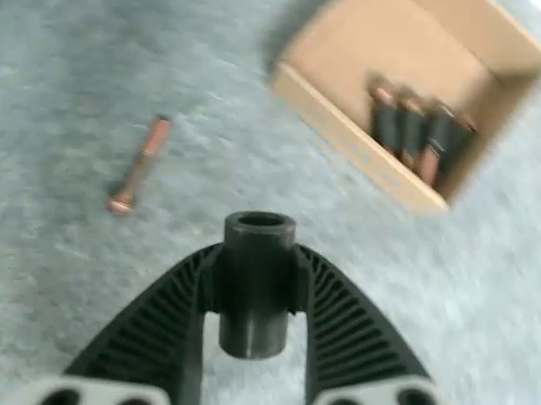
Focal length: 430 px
If the copper bolt located at 120,203 should be pushed toward the dark cylindrical metal sleeve located at 260,239, do the fingers go on its left or right side in the camera image?
A. right
B. left
=> B
Leaving out the nearer of the dark cylindrical metal sleeve located at 260,239 and the copper bolt located at 120,203 to the camera, is the dark cylindrical metal sleeve located at 260,239 the one left?
A. yes
B. no
=> B
Using a camera frame where z increases straight out from the lens, is the z value of the copper bolt located at 120,203 larger than that of the dark cylindrical metal sleeve located at 260,239?
A. yes
B. no
=> A
If you were aiming the camera, would you swing it left or right to put the copper bolt located at 120,203 dead centre?
A. left
B. right
=> A
